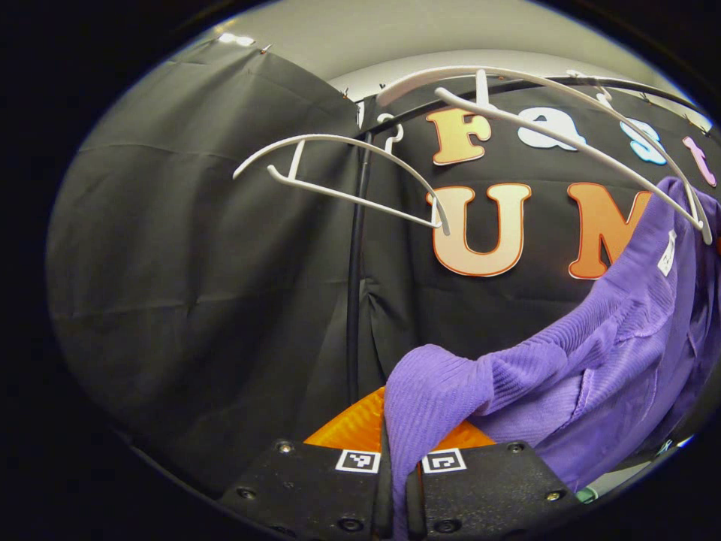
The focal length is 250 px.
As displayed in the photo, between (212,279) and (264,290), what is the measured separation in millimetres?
142

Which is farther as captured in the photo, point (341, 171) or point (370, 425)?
point (341, 171)

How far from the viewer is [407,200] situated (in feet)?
2.534

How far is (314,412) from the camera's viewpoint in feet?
2.106

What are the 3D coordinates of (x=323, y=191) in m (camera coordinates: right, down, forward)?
(-0.043, -0.097, 0.247)

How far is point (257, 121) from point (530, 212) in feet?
2.744

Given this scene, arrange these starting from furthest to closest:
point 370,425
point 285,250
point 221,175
point 285,250 → point 221,175 → point 370,425

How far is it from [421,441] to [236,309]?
55.0 cm

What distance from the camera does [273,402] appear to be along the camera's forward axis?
555 millimetres

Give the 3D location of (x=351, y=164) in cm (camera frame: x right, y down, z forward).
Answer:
(-5.1, -46.5, 85.7)

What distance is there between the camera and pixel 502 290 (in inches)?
23.21

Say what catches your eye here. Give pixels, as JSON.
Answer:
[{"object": "small white label", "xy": [666, 255]}, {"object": "dark rail", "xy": [674, 94]}, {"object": "purple garment", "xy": [598, 353]}, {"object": "white hanger", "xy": [576, 143]}]

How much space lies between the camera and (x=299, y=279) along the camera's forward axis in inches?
25.97

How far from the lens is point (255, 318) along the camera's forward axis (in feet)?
1.813

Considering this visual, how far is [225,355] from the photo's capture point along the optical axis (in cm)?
48.5

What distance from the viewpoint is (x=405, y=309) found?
800 millimetres

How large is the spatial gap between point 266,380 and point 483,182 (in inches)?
34.85

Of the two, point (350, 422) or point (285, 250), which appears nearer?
point (350, 422)
